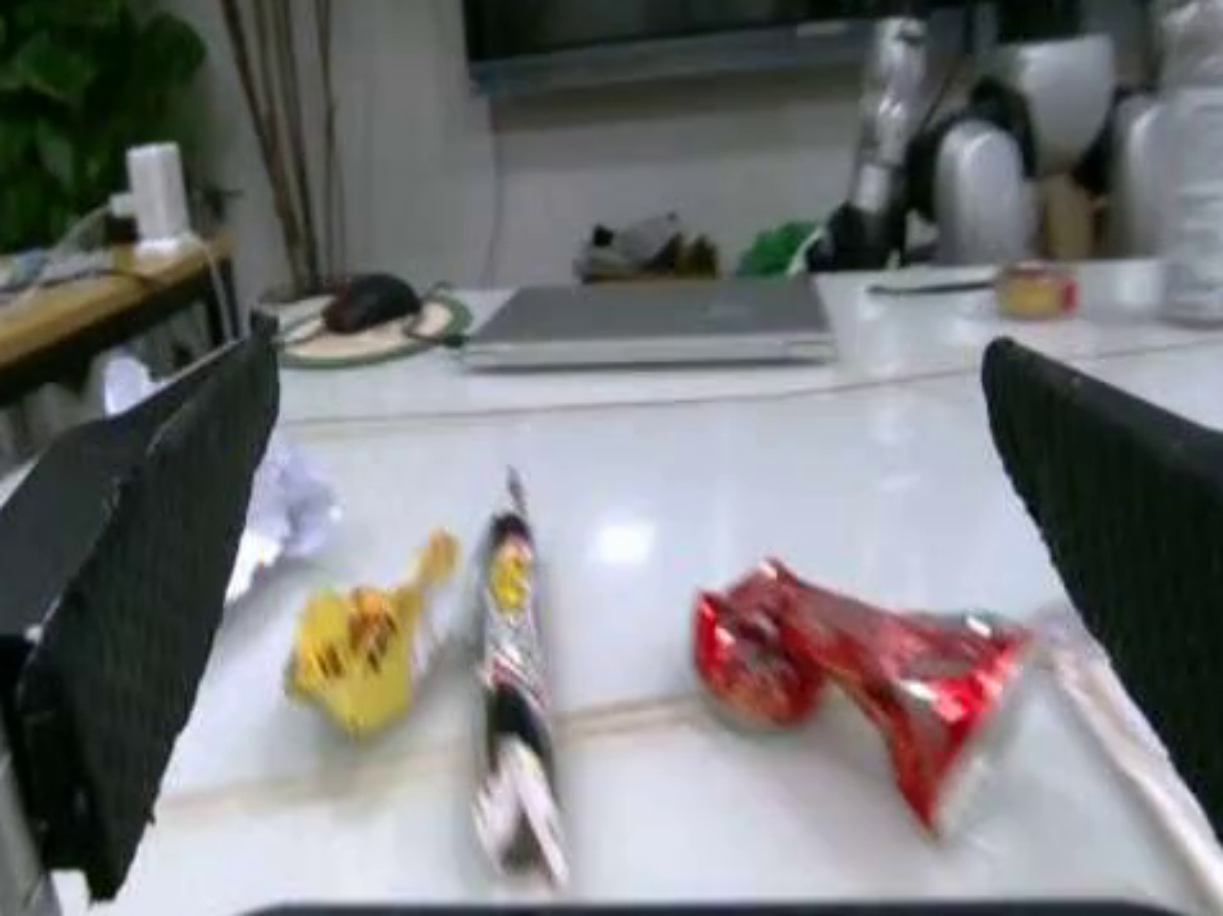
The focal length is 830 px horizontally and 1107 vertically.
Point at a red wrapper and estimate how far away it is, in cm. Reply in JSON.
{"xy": [937, 681], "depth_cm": 25.9}
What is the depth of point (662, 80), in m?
2.458
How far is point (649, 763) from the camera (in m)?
0.312
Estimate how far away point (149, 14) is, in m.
2.641
